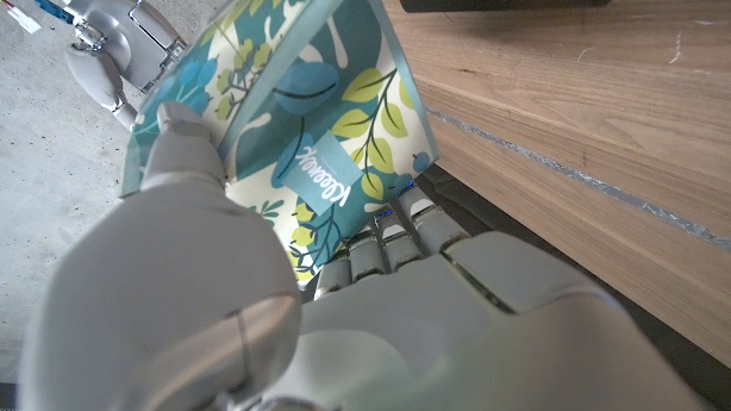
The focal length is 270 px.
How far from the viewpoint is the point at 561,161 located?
342 millimetres

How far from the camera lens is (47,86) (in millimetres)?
652

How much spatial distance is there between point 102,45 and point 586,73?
51.8 cm

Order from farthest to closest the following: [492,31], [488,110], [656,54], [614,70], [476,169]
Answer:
[476,169] → [488,110] → [492,31] → [614,70] → [656,54]

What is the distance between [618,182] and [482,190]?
357 millimetres

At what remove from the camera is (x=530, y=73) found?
28.6 centimetres

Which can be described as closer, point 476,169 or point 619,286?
point 619,286

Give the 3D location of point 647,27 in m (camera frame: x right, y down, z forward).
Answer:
(0.185, -0.107, 0.180)

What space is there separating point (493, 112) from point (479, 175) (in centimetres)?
23.3

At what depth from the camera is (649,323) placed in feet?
1.388

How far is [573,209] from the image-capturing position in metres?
0.394

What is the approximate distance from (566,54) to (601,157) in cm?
11.5

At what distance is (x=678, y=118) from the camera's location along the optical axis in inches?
7.96

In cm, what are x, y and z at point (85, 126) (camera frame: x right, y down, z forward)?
(-76.1, -19.5, 71.7)

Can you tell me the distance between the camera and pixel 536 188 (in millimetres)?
441

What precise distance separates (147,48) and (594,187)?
0.580 m

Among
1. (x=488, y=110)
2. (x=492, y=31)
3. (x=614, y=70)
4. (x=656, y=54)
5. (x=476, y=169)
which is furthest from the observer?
(x=476, y=169)

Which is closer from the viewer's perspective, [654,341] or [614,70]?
[614,70]

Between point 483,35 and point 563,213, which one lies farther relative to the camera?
point 563,213

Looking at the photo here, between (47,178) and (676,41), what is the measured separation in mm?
1219

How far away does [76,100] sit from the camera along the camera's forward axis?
68.7 centimetres

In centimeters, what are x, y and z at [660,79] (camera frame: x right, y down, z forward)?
(20.8, -8.2, 19.4)

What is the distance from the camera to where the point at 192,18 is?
71.0 cm
